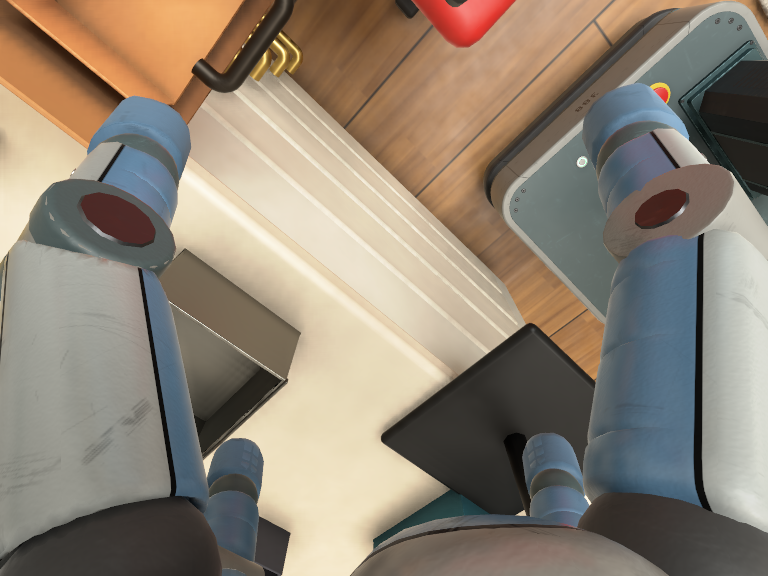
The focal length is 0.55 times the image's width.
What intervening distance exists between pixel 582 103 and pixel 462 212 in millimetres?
378

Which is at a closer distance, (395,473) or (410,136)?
(395,473)

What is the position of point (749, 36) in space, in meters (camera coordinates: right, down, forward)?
(0.605, -0.416, 0.715)

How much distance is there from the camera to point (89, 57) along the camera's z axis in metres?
0.23

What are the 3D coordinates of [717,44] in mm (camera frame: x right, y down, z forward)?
(556, -406, 721)

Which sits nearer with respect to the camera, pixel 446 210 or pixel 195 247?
pixel 195 247

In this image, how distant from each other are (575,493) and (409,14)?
3.133ft

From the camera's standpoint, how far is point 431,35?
3.056 ft

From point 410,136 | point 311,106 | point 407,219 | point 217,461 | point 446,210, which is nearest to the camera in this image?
point 217,461

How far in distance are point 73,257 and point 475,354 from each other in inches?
20.71

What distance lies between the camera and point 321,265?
0.35 meters

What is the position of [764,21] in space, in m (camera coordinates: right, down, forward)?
(0.809, -0.567, 0.919)

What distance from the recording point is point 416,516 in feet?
1.52

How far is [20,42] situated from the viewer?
21.5 centimetres

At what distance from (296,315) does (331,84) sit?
792 millimetres

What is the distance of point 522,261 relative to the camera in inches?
46.60

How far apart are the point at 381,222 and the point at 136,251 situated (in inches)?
22.81

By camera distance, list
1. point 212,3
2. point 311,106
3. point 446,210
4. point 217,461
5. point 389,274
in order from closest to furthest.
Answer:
point 217,461 → point 212,3 → point 389,274 → point 311,106 → point 446,210

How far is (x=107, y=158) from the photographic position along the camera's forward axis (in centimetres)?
8.7

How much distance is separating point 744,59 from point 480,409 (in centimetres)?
77.8

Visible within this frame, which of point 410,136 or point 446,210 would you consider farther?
point 446,210

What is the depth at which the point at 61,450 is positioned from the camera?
4.7 cm

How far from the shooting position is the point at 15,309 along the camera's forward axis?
0.06 metres
